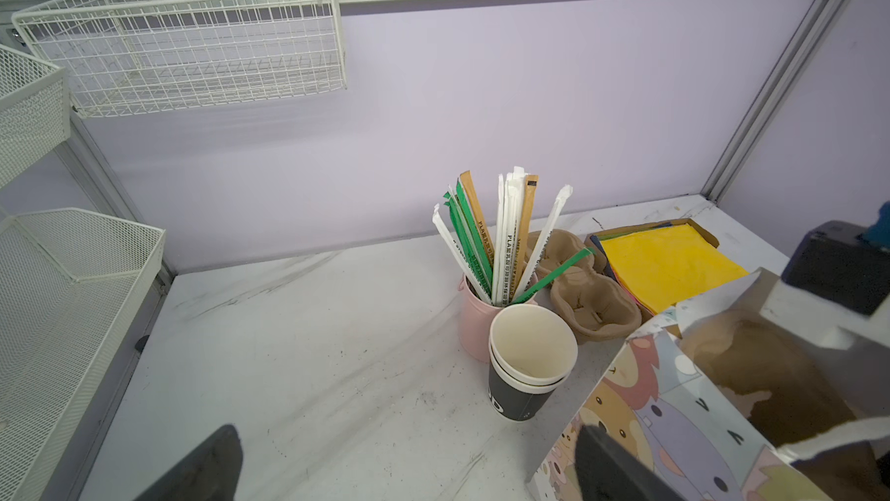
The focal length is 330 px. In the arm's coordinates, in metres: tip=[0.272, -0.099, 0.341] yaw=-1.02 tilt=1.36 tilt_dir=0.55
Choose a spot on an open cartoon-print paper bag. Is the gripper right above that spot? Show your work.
Open cartoon-print paper bag: pixel (665, 425)
Spot straight below the gripper: below the image
Offset right in the image ≈ 0.130 m
Offset up in the image ≈ 0.040 m
Image right, in the arm's axes = (cos(yaw), sin(yaw)) = (cos(-1.02), sin(-1.02)) = (0.523, -0.852)
Image up, in the arm's axes = (-sin(yaw), cos(yaw)) = (0.852, 0.523)
Move = offset right * image right + offset up * image up = 0.130 * (0.523, -0.852) + 0.040 * (0.852, 0.523) = (0.102, -0.090) m
Goal = tip + move = (0.272, -0.099) + (0.102, -0.090) = (0.374, -0.189) m
Length of the move = sqrt(0.102^2 + (-0.090)^2) = 0.136 m
Lined up (within 0.02 m)? 0.136 >= 0.02, so no
